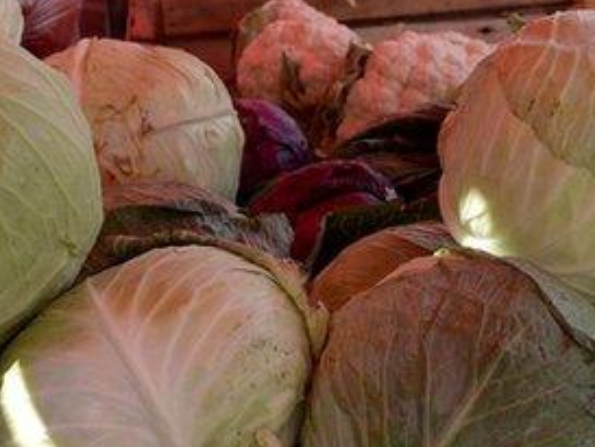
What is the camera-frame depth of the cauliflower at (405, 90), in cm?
295.3
